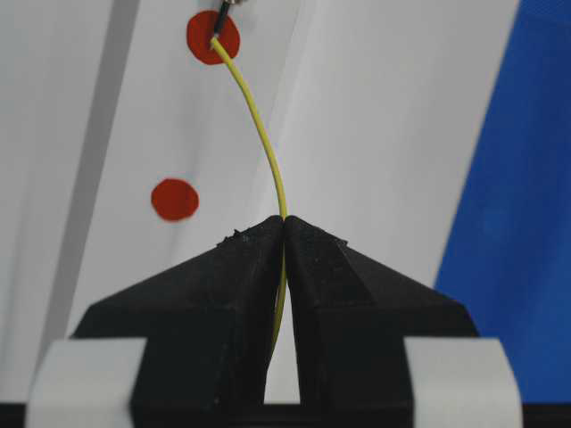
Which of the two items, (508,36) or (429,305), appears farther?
(508,36)

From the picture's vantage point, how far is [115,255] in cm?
20.7

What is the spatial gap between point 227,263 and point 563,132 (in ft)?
0.64

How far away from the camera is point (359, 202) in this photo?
23.4 cm

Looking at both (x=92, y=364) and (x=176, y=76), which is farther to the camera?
(x=176, y=76)

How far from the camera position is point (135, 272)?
0.685 feet

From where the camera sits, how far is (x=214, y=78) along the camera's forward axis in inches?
7.80

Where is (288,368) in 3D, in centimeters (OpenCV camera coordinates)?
(0.5, 6.7, 24.0)

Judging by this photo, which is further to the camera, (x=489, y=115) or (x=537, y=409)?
(x=489, y=115)

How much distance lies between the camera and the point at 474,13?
22.7 centimetres

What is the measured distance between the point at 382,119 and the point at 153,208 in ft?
0.32

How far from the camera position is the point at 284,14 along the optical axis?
0.656ft

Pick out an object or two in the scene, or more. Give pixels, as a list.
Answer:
- solder (260, 125)

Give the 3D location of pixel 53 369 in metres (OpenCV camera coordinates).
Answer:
(-0.026, 0.019, 0.067)

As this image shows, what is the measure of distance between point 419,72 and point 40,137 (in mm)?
151

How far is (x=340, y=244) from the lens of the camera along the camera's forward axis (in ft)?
0.41

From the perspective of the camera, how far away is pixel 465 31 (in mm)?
228

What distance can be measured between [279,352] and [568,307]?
0.13 meters
